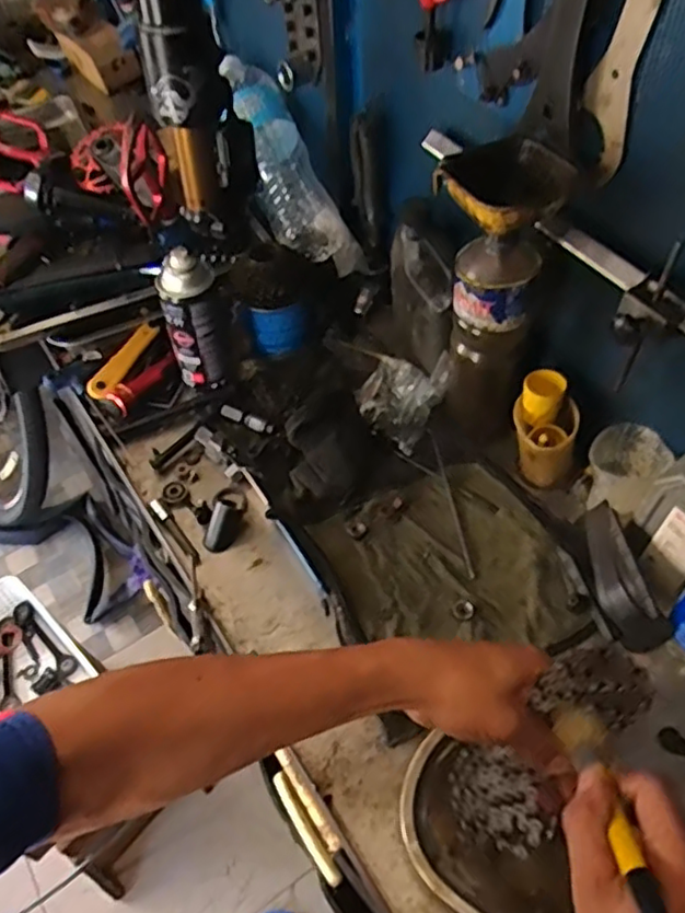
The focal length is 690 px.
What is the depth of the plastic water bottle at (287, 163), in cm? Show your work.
Endpoints: (232, 55), (338, 270)
True size: about 31.8 cm
Apparent size = sqrt((338 - 232)^2 + (270 - 55)^2) = 240 px
Distance from the camera = focal length * true size / apparent size = 690 * 31.8 / 240 = 91.4 cm
